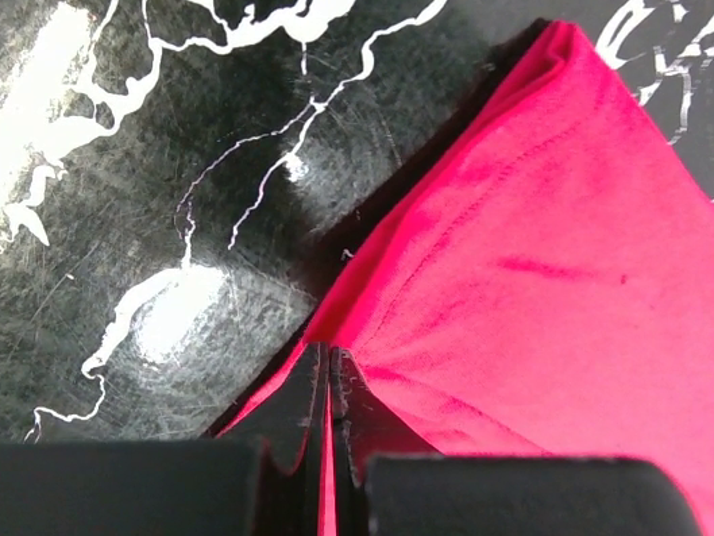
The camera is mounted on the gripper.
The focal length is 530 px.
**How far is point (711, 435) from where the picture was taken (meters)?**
0.269 m from the camera.

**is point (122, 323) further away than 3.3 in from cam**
Yes

